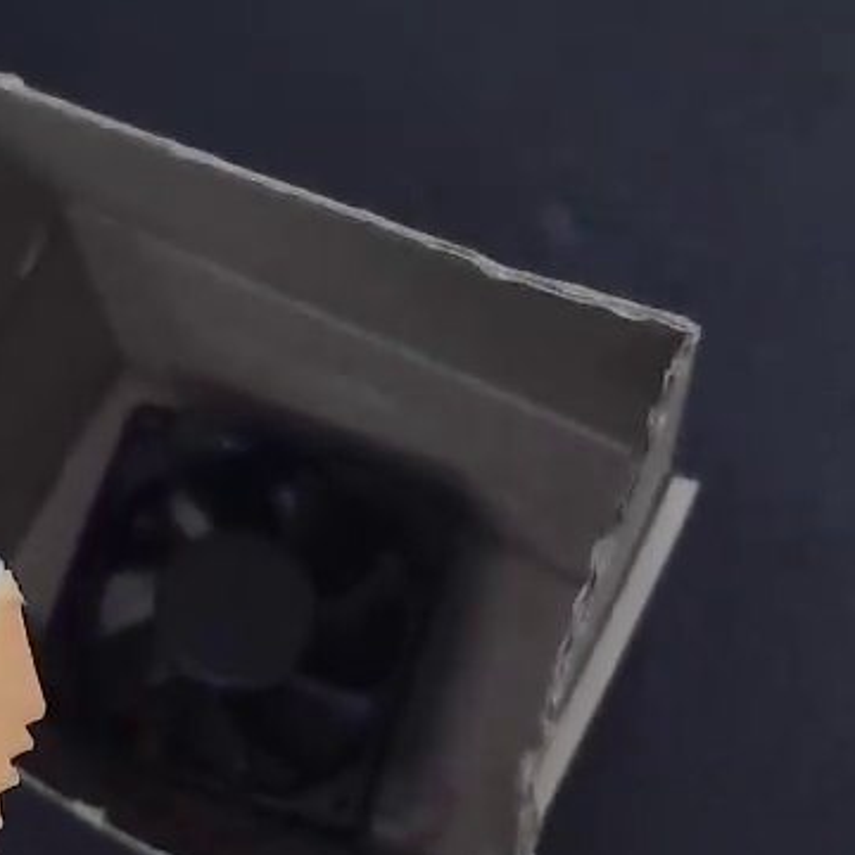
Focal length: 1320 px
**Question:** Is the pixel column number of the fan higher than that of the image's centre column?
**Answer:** no

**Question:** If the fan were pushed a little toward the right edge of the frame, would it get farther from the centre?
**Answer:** no

